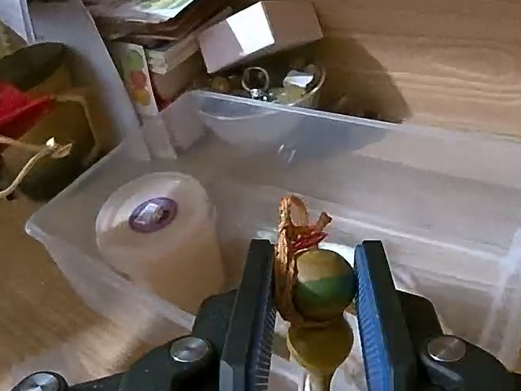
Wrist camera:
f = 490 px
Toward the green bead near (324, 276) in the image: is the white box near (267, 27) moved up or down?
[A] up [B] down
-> B
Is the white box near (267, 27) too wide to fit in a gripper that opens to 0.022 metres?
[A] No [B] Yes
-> B
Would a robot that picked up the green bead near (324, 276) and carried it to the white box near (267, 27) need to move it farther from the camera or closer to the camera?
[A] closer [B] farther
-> B
